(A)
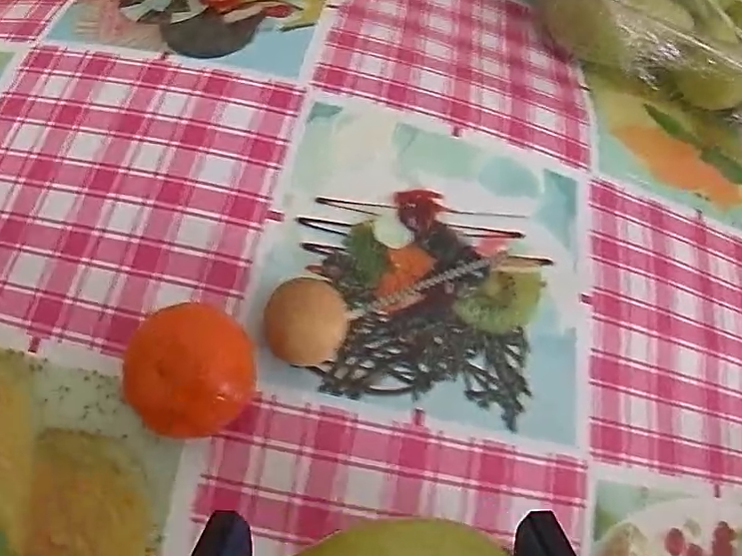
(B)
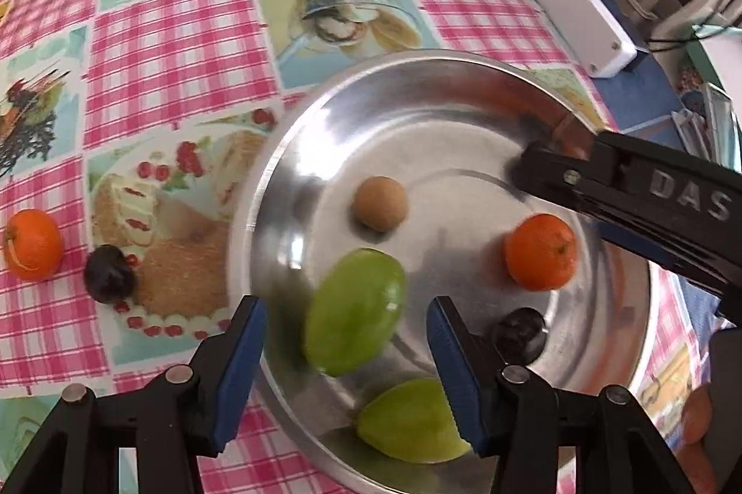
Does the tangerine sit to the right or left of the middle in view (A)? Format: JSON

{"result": "left"}

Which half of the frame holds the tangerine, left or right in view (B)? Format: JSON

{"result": "right"}

